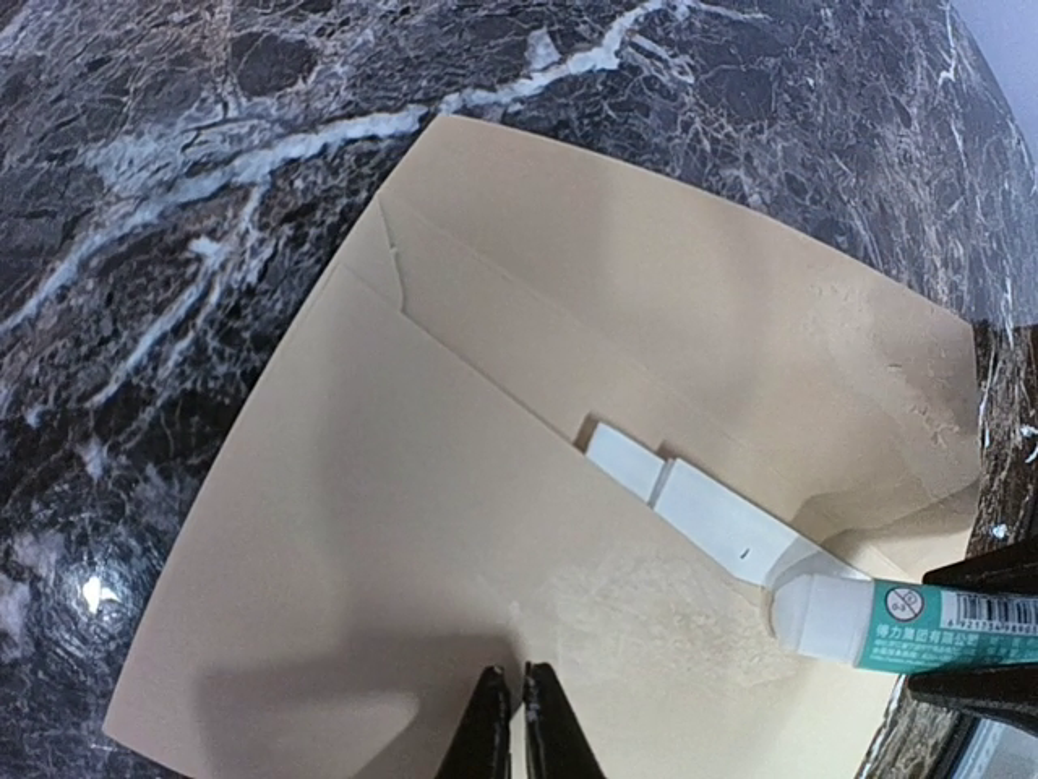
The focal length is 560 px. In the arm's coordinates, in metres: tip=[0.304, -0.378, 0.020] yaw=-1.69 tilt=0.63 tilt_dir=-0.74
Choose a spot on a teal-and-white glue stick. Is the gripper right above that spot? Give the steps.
Teal-and-white glue stick: pixel (878, 625)
Where the gripper would land: (511, 680)
Offset right in the image ≈ 0.078 m
Offset up in the image ≈ 0.001 m
Image right, in the arm's axes = (cos(yaw), sin(yaw)) = (cos(-1.69), sin(-1.69)) = (-0.119, -0.993)
Image up, in the arm's axes = (-sin(yaw), cos(yaw)) = (0.993, -0.119)
Move = offset right × image right + offset up × image up = 0.078 × (-0.119, -0.993) + 0.001 × (0.993, -0.119) = (-0.008, -0.078) m
Goal = tip + move = (0.304, -0.378) + (-0.008, -0.078) = (0.296, -0.456) m
Distance to move = √((-0.008)² + (-0.078)²) = 0.078 m
Lined up (within 0.02 m)? 0.078 ≥ 0.02, so no
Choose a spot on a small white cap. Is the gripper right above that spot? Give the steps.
Small white cap: pixel (819, 612)
Where the gripper would land: (511, 680)
Offset right in the image ≈ 0.072 m
Offset up in the image ≈ 0.004 m
Image right, in the arm's axes = (cos(yaw), sin(yaw)) = (cos(-1.69), sin(-1.69)) = (-0.119, -0.993)
Image up, in the arm's axes = (-sin(yaw), cos(yaw)) = (0.993, -0.119)
Move = offset right × image right + offset up × image up = 0.072 × (-0.119, -0.993) + 0.004 × (0.993, -0.119) = (-0.005, -0.072) m
Goal = tip + move = (0.304, -0.378) + (-0.005, -0.072) = (0.299, -0.450) m
Distance to move = √((-0.005)² + (-0.072)²) = 0.072 m
Lined up (within 0.02 m)? 0.072 ≥ 0.02, so no
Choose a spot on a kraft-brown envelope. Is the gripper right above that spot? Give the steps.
Kraft-brown envelope: pixel (401, 528)
Where the gripper would land: (511, 680)
Offset right in the image ≈ -0.020 m
Offset up in the image ≈ 0.032 m
Image right, in the arm's axes = (cos(yaw), sin(yaw)) = (cos(-1.69), sin(-1.69)) = (-0.119, -0.993)
Image up, in the arm's axes = (-sin(yaw), cos(yaw)) = (0.993, -0.119)
Move = offset right × image right + offset up × image up = -0.020 × (-0.119, -0.993) + 0.032 × (0.993, -0.119) = (0.034, 0.016) m
Goal = tip + move = (0.304, -0.378) + (0.034, 0.016) = (0.338, -0.362) m
Distance to move = √(0.034² + 0.016²) = 0.038 m
Lined up (within 0.02 m)? 0.038 ≥ 0.02, so no
